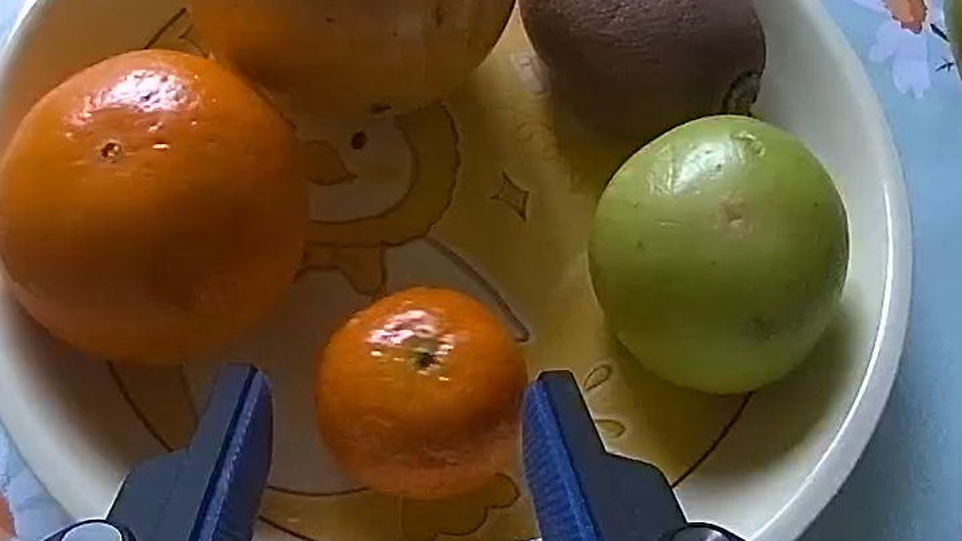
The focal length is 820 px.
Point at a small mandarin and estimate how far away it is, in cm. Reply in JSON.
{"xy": [420, 392], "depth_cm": 11.0}
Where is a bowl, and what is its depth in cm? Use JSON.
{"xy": [871, 221], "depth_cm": 15.3}
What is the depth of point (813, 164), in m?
0.137
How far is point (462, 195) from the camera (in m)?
0.182
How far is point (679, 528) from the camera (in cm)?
7.9
